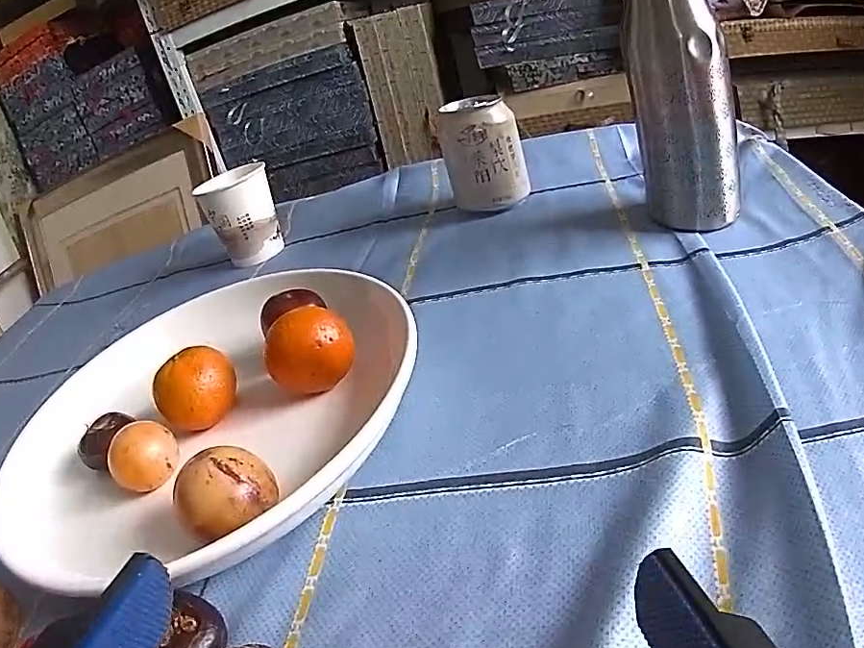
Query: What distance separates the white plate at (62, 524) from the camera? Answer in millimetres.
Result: 275 mm.
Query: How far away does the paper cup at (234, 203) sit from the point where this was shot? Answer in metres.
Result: 0.492 m.
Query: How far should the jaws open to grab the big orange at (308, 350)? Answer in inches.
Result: 1.8 in.
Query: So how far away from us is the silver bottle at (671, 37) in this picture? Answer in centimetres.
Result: 29.0 cm.
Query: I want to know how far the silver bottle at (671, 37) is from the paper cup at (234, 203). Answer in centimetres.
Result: 37.8 cm.
